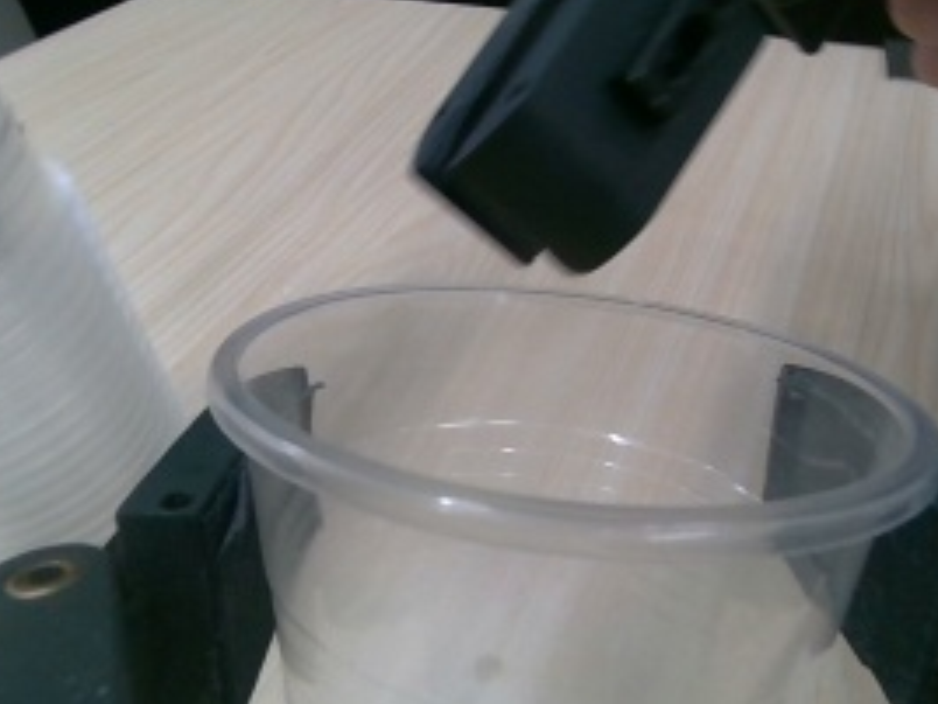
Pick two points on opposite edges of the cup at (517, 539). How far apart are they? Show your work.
Actual size: about 5.4 cm
Edges: (264, 539), (869, 539)
Size in pixels = 869 - 264 = 605 px
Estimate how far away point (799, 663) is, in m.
0.068
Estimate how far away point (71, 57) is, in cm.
46.8
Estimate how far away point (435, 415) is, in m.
0.125
